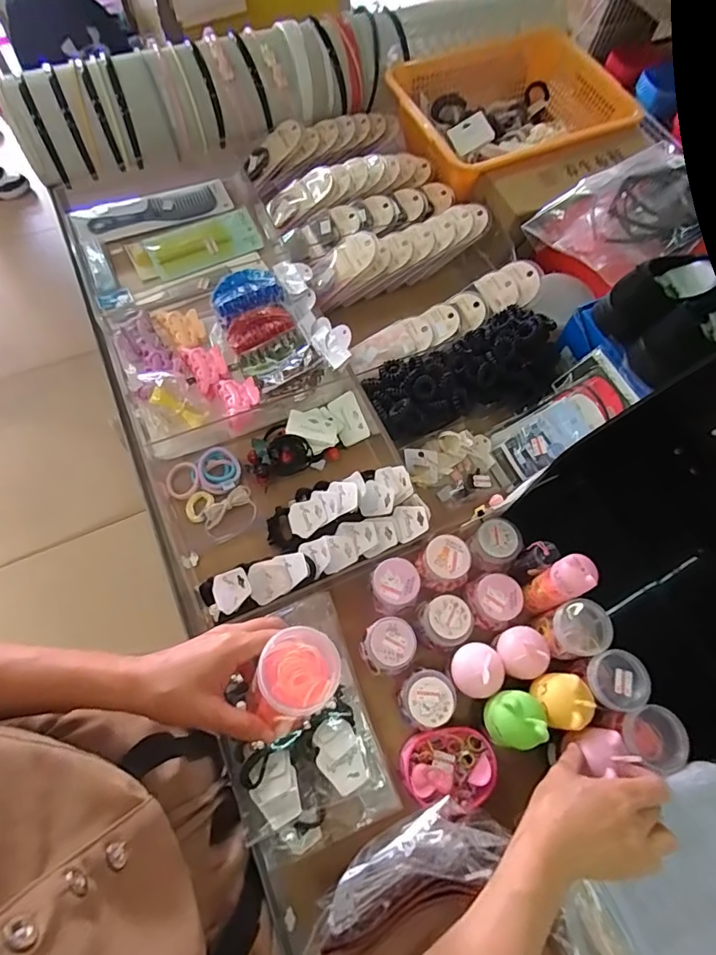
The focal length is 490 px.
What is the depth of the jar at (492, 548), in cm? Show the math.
Endpoints: (467, 542), (523, 543)
True size ≈ 6.9 cm
Size in the image = √((523 - 467)² + (543 - 542)²) = 56 px
Distance = focal length · true size / size in the image = 490 · 6.9 / 56 = 60.4 cm
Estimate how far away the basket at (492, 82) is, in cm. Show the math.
Endpoints: (406, 145), (596, 61)
True size ≈ 35.7 cm
Size in the image = √((596 - 406)² + (145 - 61)²) = 208 px
Distance = focal length · true size / size in the image = 490 · 35.7 / 208 = 84.1 cm
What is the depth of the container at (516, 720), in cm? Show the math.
Endpoints: (483, 721), (547, 721)
True size ≈ 6.3 cm
Size in the image = 547 - 483 = 64 px
Distance = focal length · true size / size in the image = 490 · 6.3 / 64 = 48.2 cm
